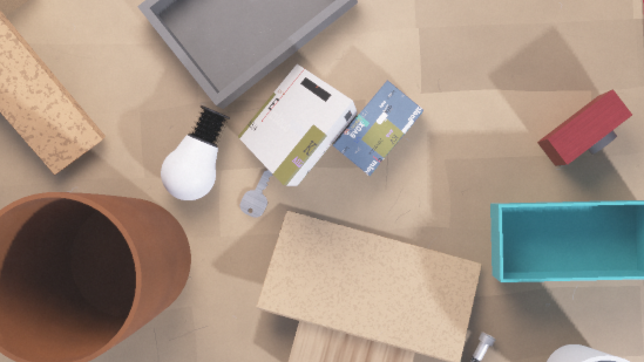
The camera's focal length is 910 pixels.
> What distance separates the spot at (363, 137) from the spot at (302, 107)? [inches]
around 2.2 inches
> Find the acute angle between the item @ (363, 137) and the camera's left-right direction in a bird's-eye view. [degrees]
around 50°
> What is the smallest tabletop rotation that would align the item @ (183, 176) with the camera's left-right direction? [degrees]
around 67°
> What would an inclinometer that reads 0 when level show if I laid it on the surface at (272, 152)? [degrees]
around 59°
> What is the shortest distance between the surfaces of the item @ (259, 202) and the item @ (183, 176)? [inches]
around 1.0 inches
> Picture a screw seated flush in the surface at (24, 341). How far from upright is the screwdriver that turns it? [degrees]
around 89°
